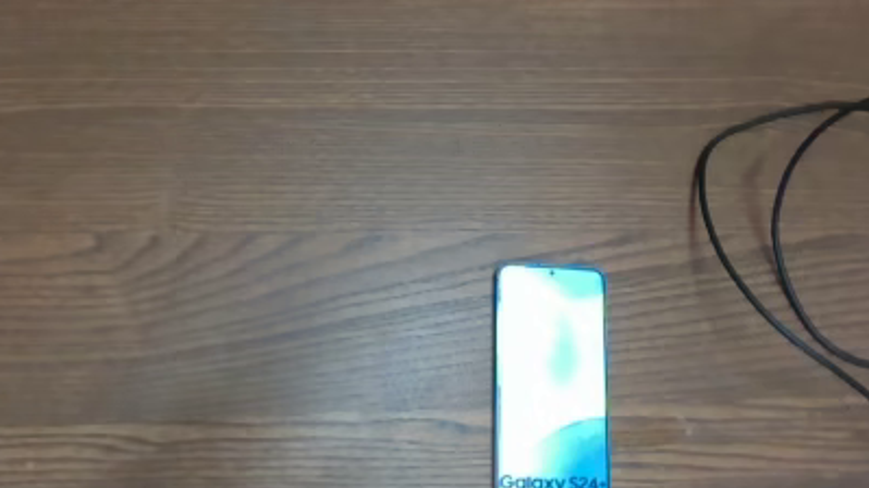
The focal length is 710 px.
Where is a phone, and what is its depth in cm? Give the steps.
Pixel: (552, 334)
Endpoints: (495, 384), (606, 384)
Size in the image = 606 - 495 = 111 px
Physical size ≈ 7.5 cm
Depth = focal length * physical size / size in the image = 710 * 7.5 / 111 = 48.0 cm
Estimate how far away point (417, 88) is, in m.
0.50
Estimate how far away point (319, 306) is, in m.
0.46
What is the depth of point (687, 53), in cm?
53.0
